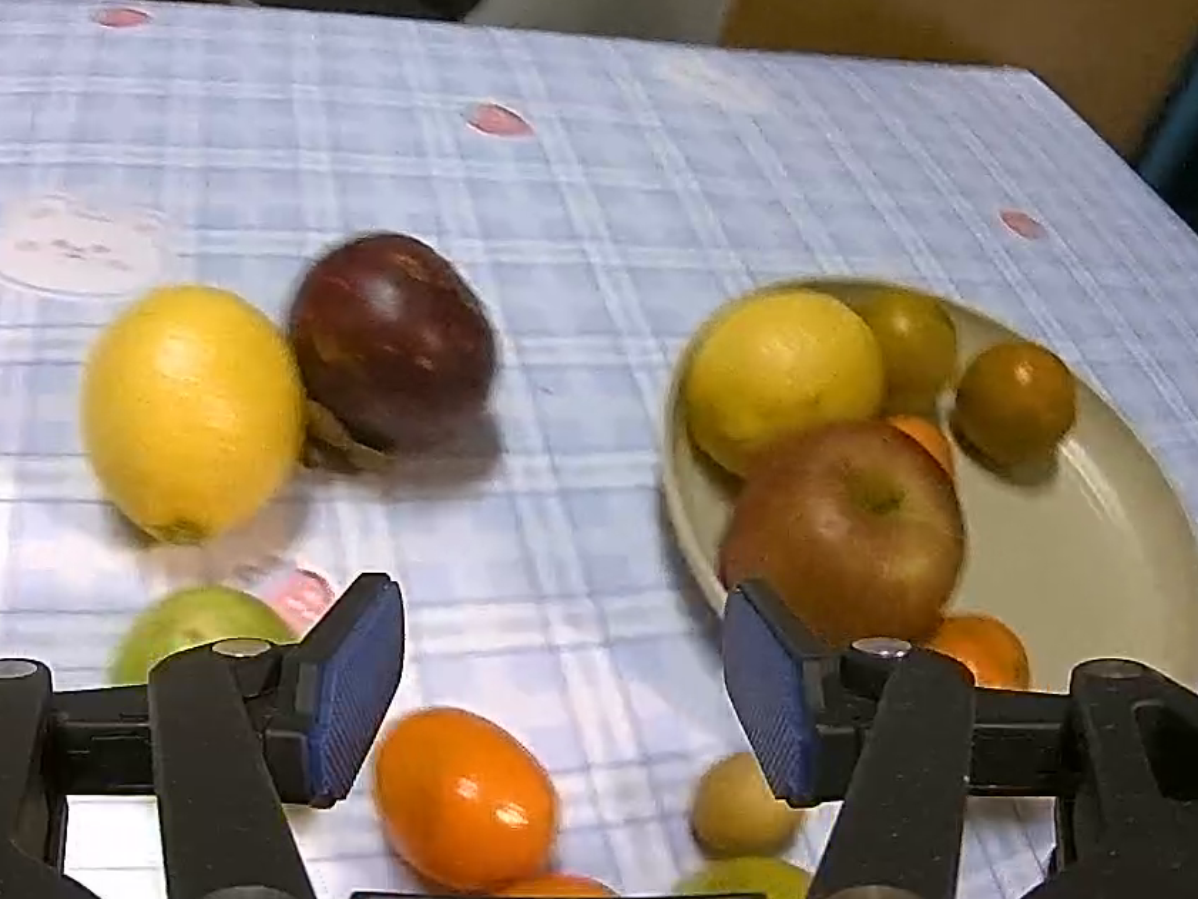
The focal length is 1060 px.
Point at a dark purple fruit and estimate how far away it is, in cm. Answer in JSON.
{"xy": [396, 341], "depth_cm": 25.7}
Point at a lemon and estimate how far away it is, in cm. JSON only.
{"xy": [190, 412], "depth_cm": 22.5}
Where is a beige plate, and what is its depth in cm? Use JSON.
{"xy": [1123, 554], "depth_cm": 32.3}
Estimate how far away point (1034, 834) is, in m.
0.242
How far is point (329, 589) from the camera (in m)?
0.254
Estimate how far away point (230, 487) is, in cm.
23.0
